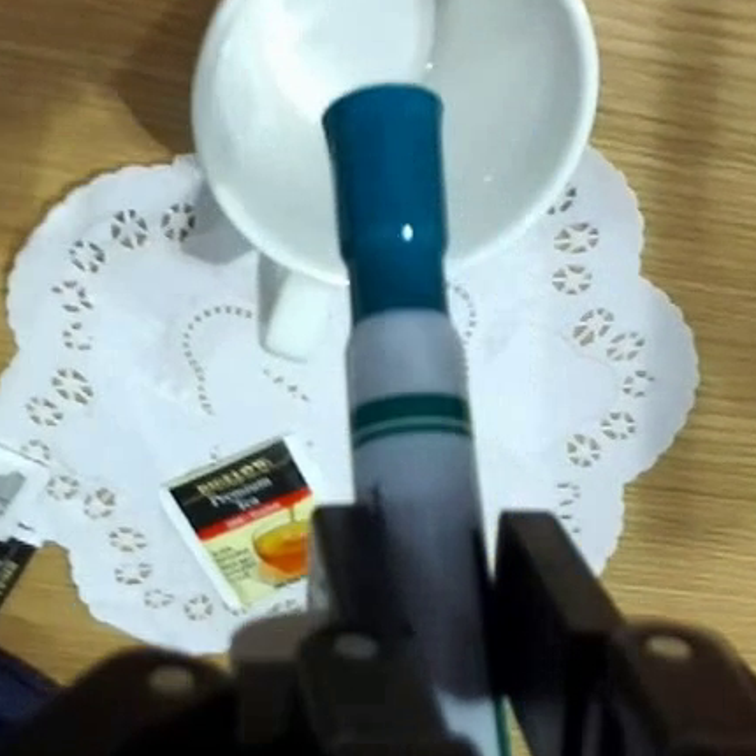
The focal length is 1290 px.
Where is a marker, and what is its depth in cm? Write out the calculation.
Pixel: (387, 164)
Opposite edges: (353, 458), (473, 445)
Apparent size = sqrt((473 - 353)**2 + (458 - 445)**2) = 121 px
Physical size ~ 1.7 cm
Distance from the camera = focal length * physical size / apparent size = 1290 * 1.7 / 121 = 18.1 cm
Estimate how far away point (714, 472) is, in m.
0.477
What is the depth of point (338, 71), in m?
0.372
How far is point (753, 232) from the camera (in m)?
0.422
